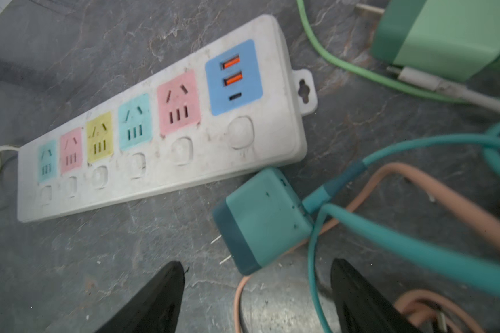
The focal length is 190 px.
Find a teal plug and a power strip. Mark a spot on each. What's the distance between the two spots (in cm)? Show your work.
Teal plug: pixel (261, 218), depth ≈ 10.3 cm
Power strip: pixel (204, 123), depth ≈ 11.8 cm
Difference in the image plane ≈ 6.1 cm
Depth difference = 11.8 - 10.3 = 1.5 cm
Distance = √(difference in the image plane² + depth difference²) = √(6.1² + 1.5²) = 6.3 cm
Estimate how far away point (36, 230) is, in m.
0.245
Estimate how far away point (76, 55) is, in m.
0.240
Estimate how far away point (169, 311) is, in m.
0.083
